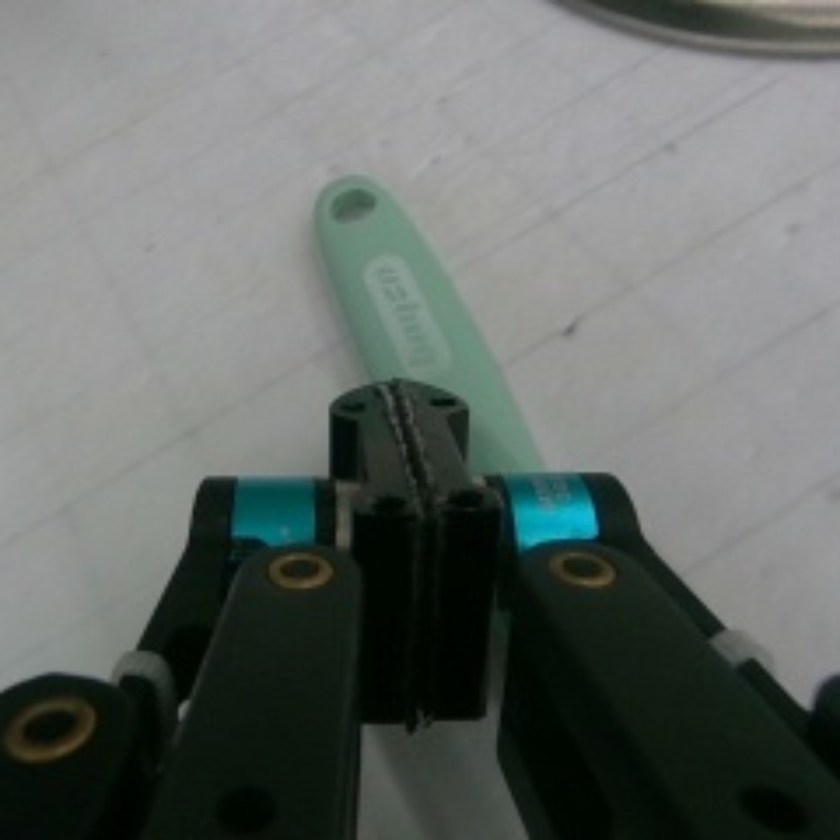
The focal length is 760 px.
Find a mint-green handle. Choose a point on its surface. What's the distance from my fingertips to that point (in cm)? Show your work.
Where the fingertips would meet: pixel (373, 463), depth ≈ 11.2 cm
Mint-green handle: pixel (407, 316), depth ≈ 11.5 cm
Forward = object depth - fingertip depth = 11.5 - 11.2 = 0.3 cm
Right of the fingertips ≈ 0.5 cm
Down from the fingertips ≈ -2.2 cm
Straight-line distance = √(forward² + right² + down²) = √(0.3² + 0.5² + (-2.2)²) = 2.3 cm
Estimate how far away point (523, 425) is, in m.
0.103
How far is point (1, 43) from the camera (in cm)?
18.7
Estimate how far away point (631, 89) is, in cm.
13.3
